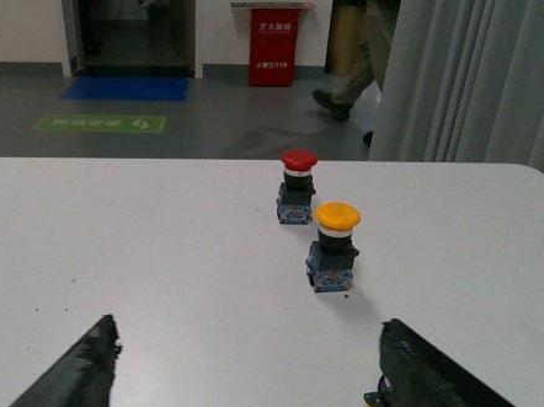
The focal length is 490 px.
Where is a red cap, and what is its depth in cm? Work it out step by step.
Location: (299, 160)
Edges: (282, 160), (316, 160)
Size in the image = 316 - 282 = 34 px
True size: about 3.6 cm
Distance = focal length * true size / size in the image = 490 * 3.6 / 34 = 51.9 cm
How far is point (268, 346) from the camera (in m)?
0.384
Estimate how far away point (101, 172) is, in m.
0.649
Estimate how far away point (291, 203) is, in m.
0.525
